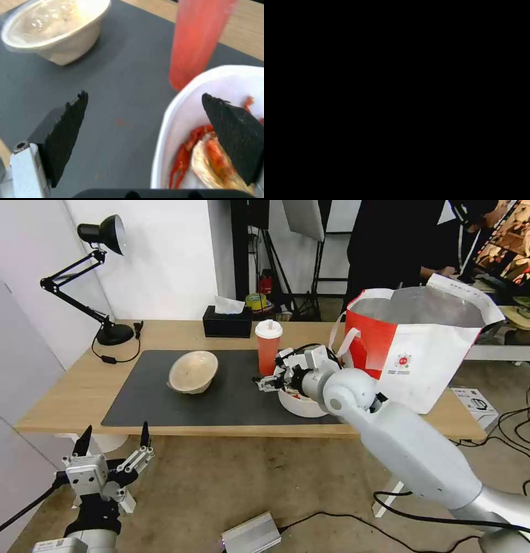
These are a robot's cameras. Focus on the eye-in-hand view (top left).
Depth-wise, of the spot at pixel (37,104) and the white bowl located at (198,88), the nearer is the white bowl located at (198,88).
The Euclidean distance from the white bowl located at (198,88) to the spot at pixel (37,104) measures 27.0 centimeters.
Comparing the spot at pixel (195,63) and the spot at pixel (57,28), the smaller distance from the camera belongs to the spot at pixel (195,63).
